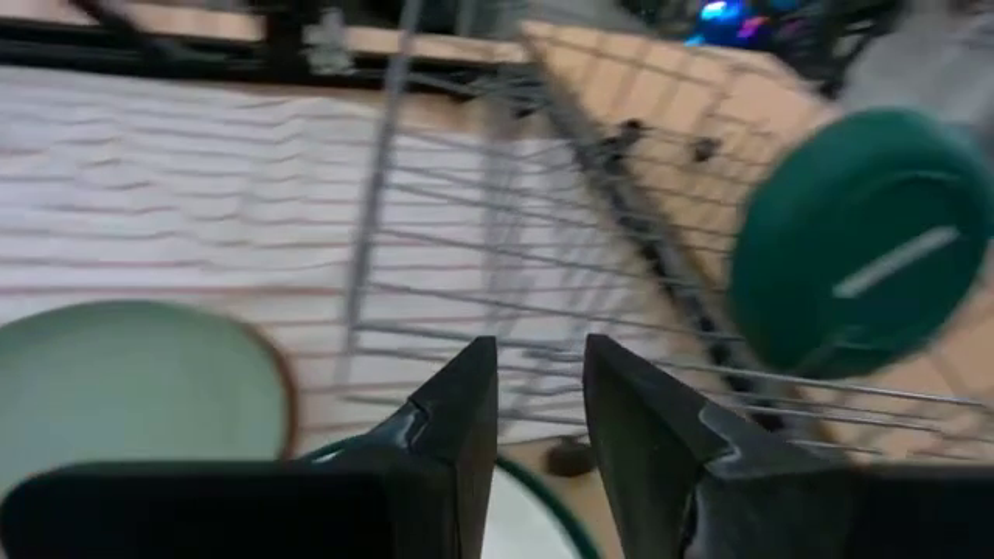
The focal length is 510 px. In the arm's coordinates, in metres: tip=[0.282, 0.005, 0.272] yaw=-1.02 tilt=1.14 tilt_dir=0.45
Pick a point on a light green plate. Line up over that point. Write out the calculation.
Light green plate: at (140, 379)
Where the gripper would land: below the picture
Error right in the picture: about -0.206 m
Error up in the picture: about 0.127 m
Picture right, in the arm's axes = (cos(yaw), sin(yaw)) = (cos(-1.02), sin(-1.02)) = (0.523, -0.852)
Picture up, in the arm's axes = (-sin(yaw), cos(yaw)) = (0.852, 0.523)
Move = error right * picture right + error up * picture up = -0.206 * (0.523, -0.852) + 0.127 * (0.852, 0.523) = (0.000, 0.242) m
Target = tip + move = (0.282, 0.005) + (0.000, 0.242) = (0.282, 0.247) m
Distance to move = sqrt(0.000^2 + 0.242^2) = 0.242 m
Lined up already (within 0.02 m)? 0.242 >= 0.02, so no
